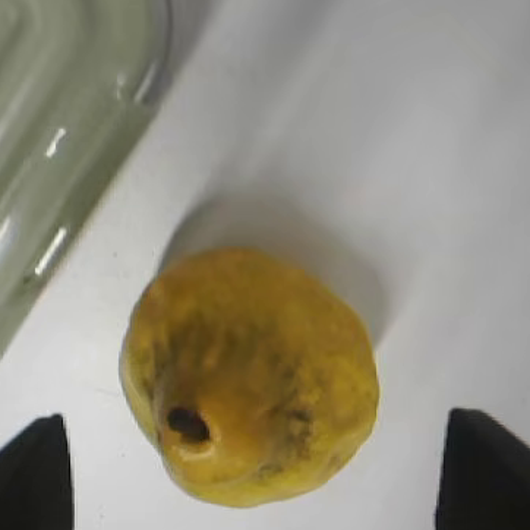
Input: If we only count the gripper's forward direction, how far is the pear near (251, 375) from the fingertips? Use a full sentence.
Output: The pear near (251, 375) lies ahead of the gripper tips, along the gripper axis, by 5.3 cm.
